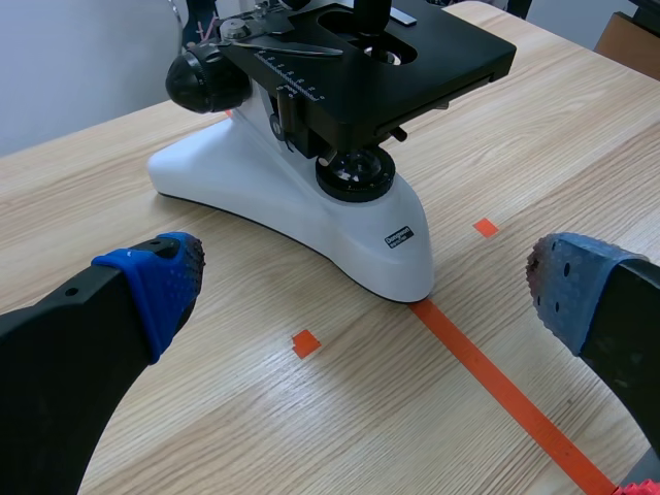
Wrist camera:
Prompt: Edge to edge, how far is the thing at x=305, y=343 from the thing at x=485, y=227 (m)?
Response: 0.20

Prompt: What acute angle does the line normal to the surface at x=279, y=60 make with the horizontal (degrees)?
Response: 85

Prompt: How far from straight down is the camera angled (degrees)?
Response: 39

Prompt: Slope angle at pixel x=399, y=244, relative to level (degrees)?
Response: 22

